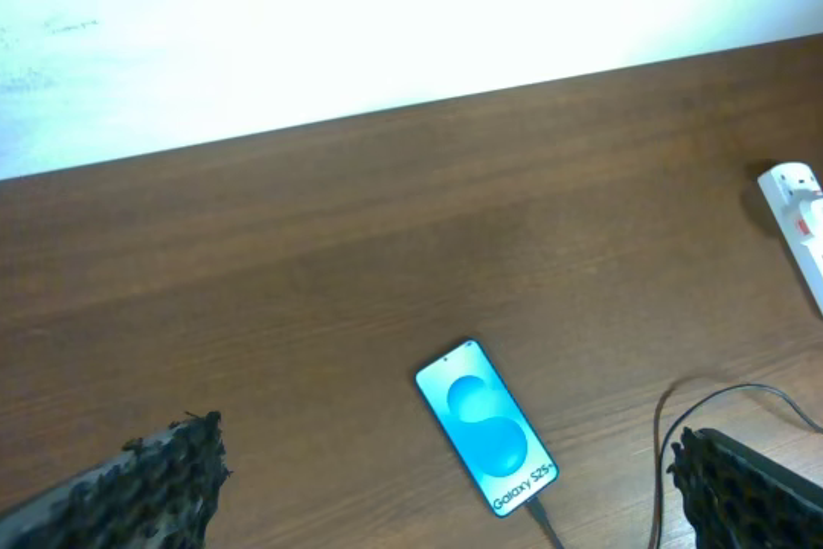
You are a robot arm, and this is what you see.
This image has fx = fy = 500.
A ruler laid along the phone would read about 157mm.
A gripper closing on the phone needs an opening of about 74mm.
